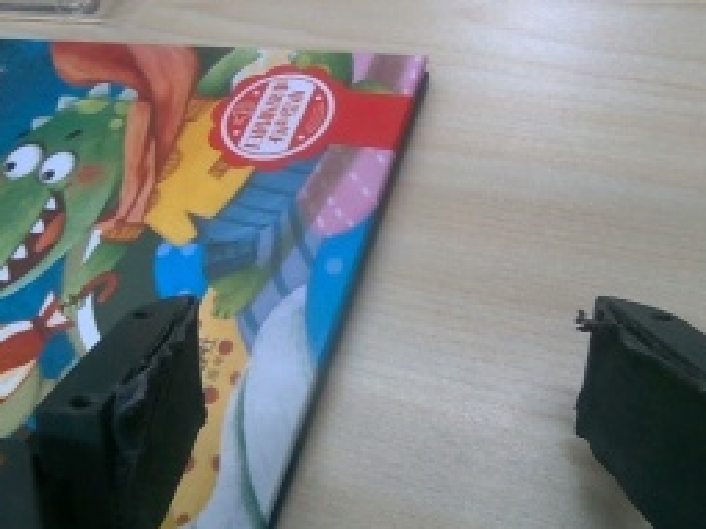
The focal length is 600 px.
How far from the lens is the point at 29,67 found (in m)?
0.215

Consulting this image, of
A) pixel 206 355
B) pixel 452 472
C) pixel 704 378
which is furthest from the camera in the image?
pixel 206 355

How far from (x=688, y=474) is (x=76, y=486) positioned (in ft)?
0.231

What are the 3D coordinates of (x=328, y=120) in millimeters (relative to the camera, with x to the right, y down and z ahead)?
(-7, -40, 170)

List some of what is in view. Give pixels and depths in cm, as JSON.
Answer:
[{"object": "cover", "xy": [29, 236], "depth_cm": 17.2}]

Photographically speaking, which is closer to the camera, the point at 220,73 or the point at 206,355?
the point at 206,355

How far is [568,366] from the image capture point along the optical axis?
12.3 cm

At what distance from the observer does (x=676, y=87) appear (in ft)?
0.509

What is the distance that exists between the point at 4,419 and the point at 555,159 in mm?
144

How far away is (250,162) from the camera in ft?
0.553

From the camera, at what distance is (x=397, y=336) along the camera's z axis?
13.4 centimetres

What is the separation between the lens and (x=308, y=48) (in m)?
0.191

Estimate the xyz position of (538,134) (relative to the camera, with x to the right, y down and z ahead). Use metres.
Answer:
(0.047, -0.033, 0.156)

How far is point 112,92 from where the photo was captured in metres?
0.198

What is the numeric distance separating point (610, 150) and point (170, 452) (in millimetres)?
123

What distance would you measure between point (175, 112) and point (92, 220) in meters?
0.042

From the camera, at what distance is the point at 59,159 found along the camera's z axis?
0.187 meters

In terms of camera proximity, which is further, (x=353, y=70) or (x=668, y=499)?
(x=353, y=70)
